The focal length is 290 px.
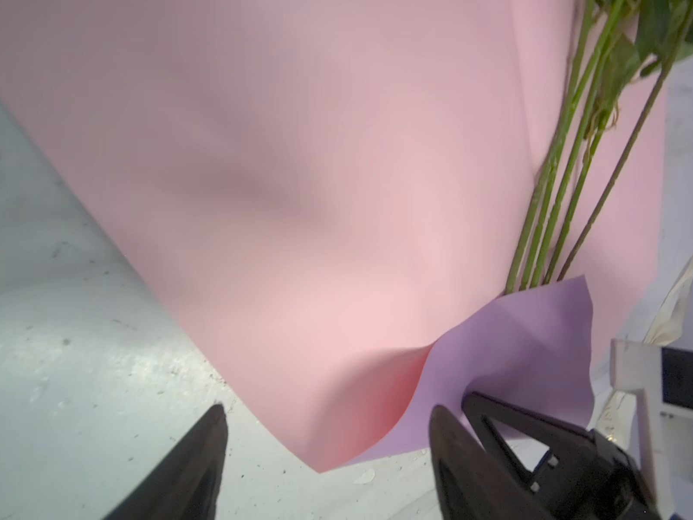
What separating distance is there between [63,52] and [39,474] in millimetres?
151

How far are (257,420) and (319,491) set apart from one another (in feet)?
0.249

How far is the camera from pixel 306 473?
7.27 inches

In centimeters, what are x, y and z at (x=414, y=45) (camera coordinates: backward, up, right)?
(-16.4, 11.1, 3.7)

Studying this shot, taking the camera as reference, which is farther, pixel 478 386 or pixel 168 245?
pixel 478 386

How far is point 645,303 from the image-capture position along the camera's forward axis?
18.26 inches

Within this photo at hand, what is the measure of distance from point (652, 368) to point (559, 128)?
173 mm

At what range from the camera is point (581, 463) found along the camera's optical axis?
0.193 metres

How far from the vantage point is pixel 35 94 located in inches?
3.61

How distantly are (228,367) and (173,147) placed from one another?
0.098m

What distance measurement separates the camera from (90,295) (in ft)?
0.361

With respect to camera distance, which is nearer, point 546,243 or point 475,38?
point 475,38

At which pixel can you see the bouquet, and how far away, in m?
(559,196), 0.267 m

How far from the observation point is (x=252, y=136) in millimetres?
130

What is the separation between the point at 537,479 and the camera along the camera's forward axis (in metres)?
0.208

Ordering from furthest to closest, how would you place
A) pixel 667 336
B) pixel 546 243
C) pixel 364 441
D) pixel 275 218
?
pixel 667 336 > pixel 546 243 > pixel 364 441 > pixel 275 218

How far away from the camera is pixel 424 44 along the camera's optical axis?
16.7cm

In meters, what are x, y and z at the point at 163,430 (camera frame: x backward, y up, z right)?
(-0.134, -0.075, -0.087)
